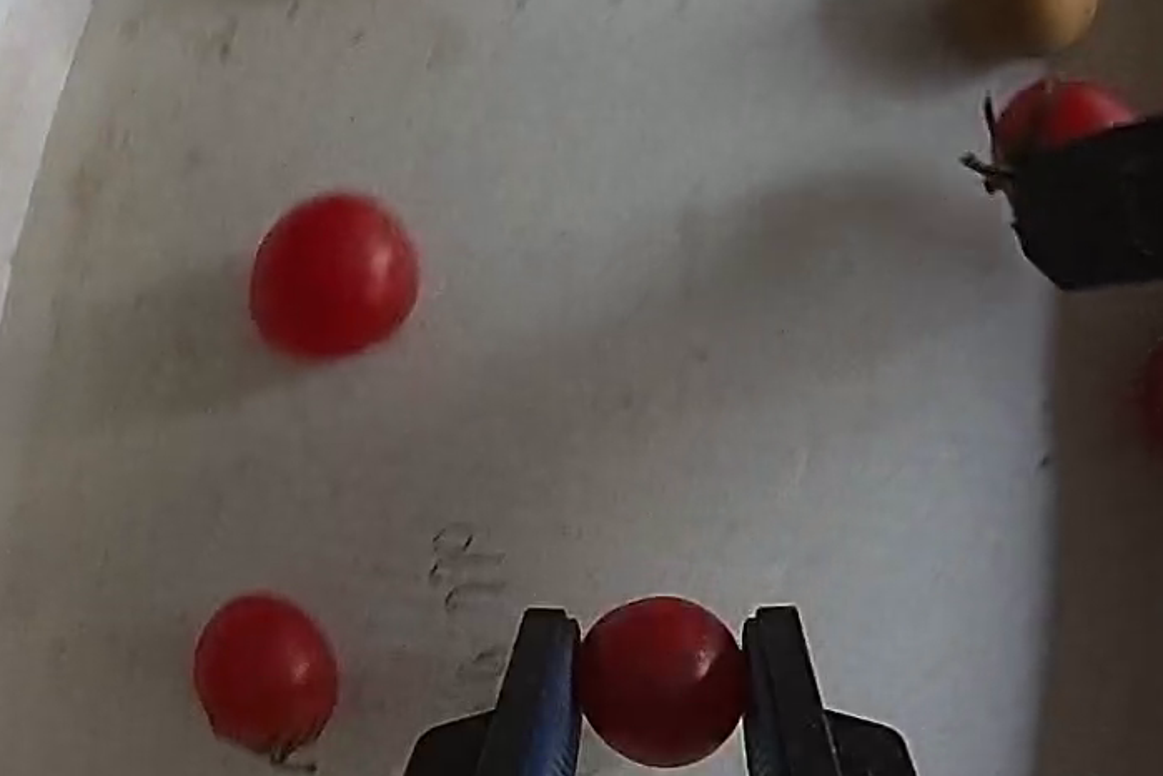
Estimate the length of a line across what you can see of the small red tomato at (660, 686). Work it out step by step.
True size ~ 2.0 cm
Edge pixels: (660, 596), (660, 768)
Size in the image = 768 - 596 = 172 px
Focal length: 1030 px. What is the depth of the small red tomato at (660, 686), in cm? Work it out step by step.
Depth = focal length * true size / size in the image = 1030 * 2.0 / 172 = 12.0 cm
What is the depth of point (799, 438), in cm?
14.6
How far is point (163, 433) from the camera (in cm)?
14.0
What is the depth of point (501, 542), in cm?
14.0
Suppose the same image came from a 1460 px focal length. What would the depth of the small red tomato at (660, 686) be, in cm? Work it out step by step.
Depth = focal length * true size / size in the image = 1460 * 2.0 / 172 = 17.0 cm
